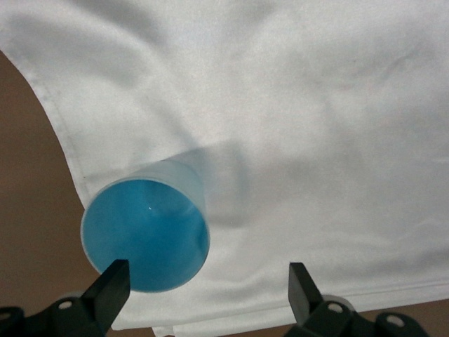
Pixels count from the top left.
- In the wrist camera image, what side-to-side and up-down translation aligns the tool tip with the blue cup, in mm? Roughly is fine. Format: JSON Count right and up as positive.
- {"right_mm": -59, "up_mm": 16}
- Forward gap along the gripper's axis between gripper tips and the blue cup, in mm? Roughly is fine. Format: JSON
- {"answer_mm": 68}
